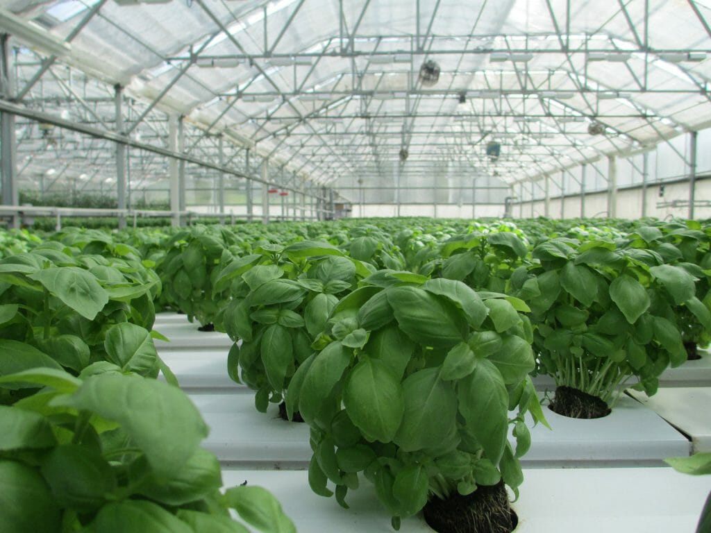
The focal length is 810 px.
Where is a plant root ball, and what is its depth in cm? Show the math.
Location: (578, 404)
Opposite edges: (553, 398), (610, 411)
Size in pixels = √((610 - 553)² + (411 - 398)²) = 58 px
True size ≈ 5.9 cm
Distance from the camera = focal length · true size / size in pixels = 810 · 5.9 / 58 = 82.4 cm
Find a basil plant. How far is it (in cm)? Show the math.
Location: (282, 311)
Opposite edges: (241, 382), (319, 242)
Size in pixels = √((319 - 241)² + (382 - 242)²) = 160 px
True size ≈ 14.1 cm
Distance from the camera = focal length · true size / size in pixels = 810 · 14.1 / 160 = 71.4 cm
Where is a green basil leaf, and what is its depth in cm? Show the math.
Location: (146, 416)
Opposite edges: (84, 382), (198, 444)
Size in pixels = √((198 - 84)² + (444 - 382)²) = 130 px
True size ≈ 5.9 cm
Distance from the camera = focal length · true size / size in pixels = 810 · 5.9 / 130 = 36.8 cm
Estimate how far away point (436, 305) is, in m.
0.54
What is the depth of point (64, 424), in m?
0.42
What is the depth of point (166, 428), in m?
0.37
